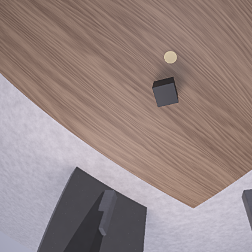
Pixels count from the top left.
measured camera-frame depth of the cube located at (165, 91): 30.8 cm
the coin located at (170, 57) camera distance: 30.9 cm
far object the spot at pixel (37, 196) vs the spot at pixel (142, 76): the spot at pixel (37, 196)
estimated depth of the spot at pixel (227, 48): 27.9 cm
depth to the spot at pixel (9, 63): 38.0 cm
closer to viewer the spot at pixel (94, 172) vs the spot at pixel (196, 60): the spot at pixel (196, 60)
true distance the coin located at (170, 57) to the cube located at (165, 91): 6.2 cm
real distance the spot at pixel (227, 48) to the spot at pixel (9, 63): 45.2 cm
